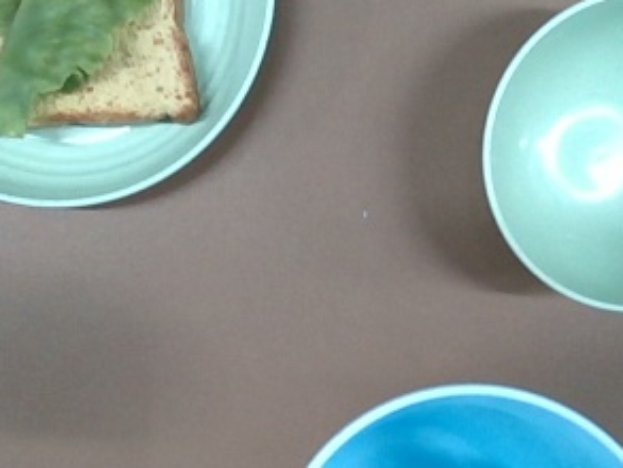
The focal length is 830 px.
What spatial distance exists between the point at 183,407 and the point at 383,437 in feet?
0.717

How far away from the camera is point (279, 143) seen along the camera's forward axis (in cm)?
39.7

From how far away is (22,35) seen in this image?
35.2cm

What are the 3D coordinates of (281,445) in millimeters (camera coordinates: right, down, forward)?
(-15, 106, 407)

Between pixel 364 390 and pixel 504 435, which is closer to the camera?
pixel 504 435

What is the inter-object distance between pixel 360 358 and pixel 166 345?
0.095m

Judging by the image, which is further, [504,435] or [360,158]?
[360,158]

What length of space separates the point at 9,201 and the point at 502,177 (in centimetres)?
23.1

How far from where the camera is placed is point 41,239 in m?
0.399

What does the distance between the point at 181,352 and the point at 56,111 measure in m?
0.126

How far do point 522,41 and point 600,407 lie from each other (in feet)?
0.605

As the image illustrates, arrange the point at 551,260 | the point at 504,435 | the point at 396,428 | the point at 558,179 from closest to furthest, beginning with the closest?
the point at 504,435, the point at 396,428, the point at 551,260, the point at 558,179

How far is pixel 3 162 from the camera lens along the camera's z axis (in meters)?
0.388

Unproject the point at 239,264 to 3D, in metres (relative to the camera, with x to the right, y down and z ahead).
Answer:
(-0.035, 0.015, 0.401)

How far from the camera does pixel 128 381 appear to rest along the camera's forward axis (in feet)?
1.326

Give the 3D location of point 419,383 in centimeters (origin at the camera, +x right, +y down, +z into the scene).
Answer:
(5.4, 7.5, 40.6)

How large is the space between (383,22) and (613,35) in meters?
0.104

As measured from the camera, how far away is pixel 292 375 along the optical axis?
1.327 feet

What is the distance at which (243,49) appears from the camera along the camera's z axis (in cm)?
37.9

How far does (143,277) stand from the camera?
401 millimetres

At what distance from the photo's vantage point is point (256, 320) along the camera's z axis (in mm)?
403

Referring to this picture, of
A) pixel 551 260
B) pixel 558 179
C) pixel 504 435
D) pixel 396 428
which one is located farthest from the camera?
pixel 558 179
